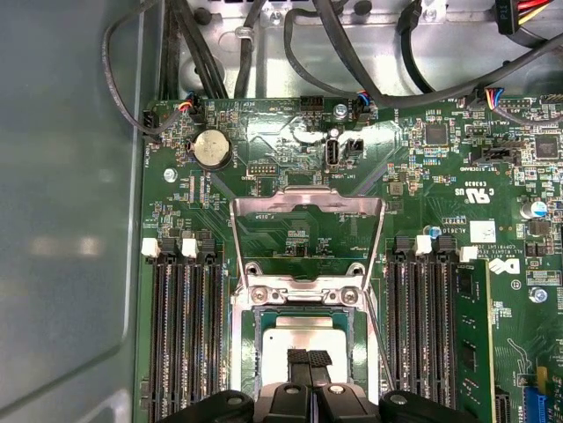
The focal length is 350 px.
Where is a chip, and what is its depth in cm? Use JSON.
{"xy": [546, 143], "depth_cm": 18.5}
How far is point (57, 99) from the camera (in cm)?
13.0
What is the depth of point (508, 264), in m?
0.180
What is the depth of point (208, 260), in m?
0.176
